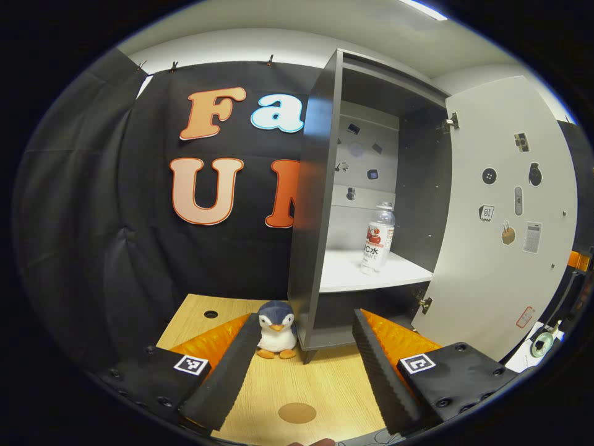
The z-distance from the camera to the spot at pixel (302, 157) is 63.0 cm.
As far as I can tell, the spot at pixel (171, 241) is 76.7 cm from the camera.
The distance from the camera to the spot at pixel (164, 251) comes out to 78.1 cm.
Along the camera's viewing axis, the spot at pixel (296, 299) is 53.8 cm out.
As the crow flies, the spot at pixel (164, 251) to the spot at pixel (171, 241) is 8.9 cm.
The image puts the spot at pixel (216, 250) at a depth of 78.8 cm.
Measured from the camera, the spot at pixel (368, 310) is 55.8 cm away.
